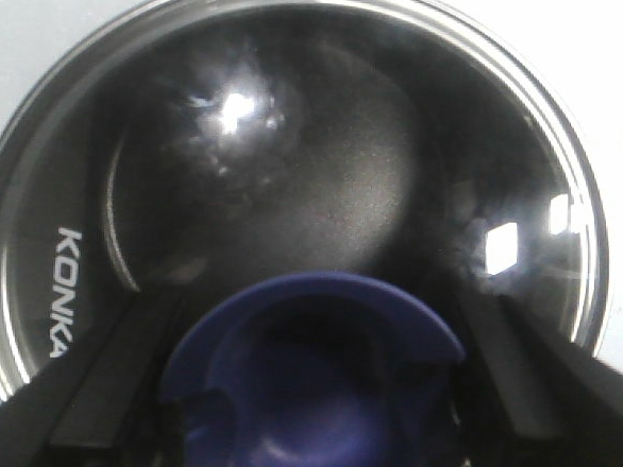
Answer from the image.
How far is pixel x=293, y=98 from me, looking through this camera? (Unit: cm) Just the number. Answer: 18.5
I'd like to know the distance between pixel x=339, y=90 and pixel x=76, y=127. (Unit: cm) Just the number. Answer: 8.9
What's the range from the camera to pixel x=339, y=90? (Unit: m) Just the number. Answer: 0.186
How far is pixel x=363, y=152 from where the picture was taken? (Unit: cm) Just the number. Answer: 19.8
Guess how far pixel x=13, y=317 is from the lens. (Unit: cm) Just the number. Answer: 15.4
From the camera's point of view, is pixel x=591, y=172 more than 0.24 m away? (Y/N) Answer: N.
